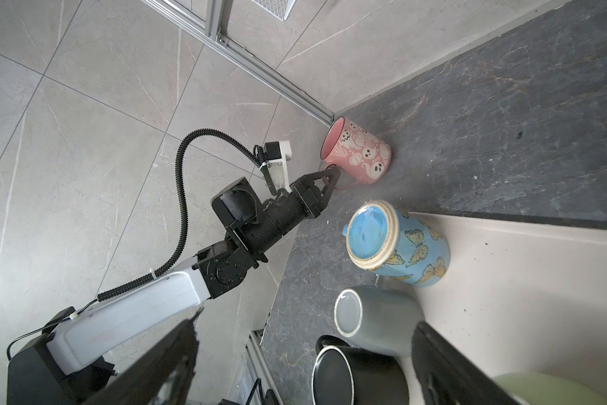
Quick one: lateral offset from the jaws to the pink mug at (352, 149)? 93 mm to the right
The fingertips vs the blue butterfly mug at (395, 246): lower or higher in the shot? lower
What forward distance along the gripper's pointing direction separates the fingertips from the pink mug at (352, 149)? 356 mm
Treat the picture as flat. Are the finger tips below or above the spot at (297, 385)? above
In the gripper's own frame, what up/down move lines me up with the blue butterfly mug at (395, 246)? 74 mm down
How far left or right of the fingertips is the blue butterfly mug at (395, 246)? 105 mm to the right
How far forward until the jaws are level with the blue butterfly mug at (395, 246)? 146 mm
